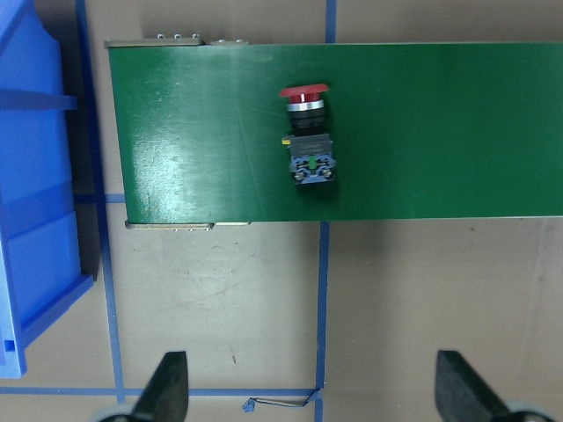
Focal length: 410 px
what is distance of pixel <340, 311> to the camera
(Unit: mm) I'd estimate 467 mm.
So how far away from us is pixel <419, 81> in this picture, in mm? Pixel <419, 81> sits about 341 mm away.
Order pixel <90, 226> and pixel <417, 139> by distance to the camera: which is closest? Pixel <417, 139> is nearer.
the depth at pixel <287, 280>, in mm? It's about 457 mm away.
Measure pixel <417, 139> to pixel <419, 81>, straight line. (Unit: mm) It's about 48 mm.
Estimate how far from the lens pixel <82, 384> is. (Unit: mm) The depth is 488 mm.
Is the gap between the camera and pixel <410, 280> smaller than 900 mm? yes
